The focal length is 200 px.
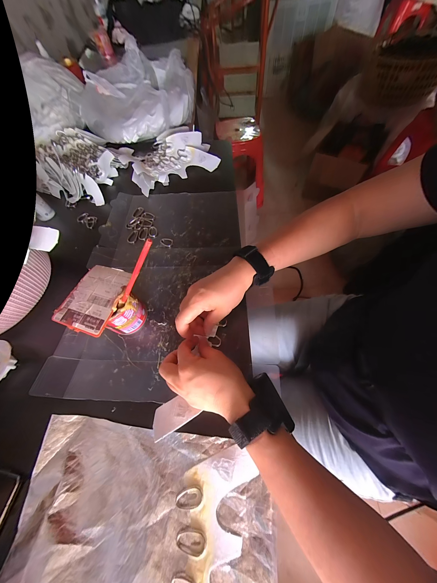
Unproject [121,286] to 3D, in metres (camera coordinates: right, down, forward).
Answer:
(-0.140, -0.007, 0.286)

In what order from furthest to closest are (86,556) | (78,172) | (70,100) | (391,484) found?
(70,100) > (78,172) > (391,484) > (86,556)

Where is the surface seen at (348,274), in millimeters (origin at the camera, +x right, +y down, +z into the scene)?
(685, -91, 1042)

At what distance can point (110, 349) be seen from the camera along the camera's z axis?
32.2 cm

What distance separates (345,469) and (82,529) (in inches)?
15.29

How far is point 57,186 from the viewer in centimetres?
49.1

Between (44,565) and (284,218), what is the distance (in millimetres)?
1475

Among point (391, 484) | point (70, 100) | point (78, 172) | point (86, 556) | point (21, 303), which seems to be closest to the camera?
point (86, 556)

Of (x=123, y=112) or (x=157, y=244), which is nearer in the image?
(x=157, y=244)

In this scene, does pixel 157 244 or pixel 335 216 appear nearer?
pixel 335 216

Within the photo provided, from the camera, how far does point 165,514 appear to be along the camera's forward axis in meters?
0.228

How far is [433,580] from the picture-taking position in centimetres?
14.4

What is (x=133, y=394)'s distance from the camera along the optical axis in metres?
0.286

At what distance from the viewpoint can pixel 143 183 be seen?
463 millimetres

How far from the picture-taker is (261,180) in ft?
4.757

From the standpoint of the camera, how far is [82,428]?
27.2 cm

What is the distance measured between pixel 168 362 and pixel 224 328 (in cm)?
9.9

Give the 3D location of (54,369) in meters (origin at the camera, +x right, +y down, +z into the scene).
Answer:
(-0.250, 0.119, 0.300)

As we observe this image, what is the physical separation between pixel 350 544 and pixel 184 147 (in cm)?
69.4

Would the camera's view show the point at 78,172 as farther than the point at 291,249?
Yes

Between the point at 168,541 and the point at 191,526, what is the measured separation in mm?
29

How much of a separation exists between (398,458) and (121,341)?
1.438ft

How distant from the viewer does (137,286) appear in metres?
0.366
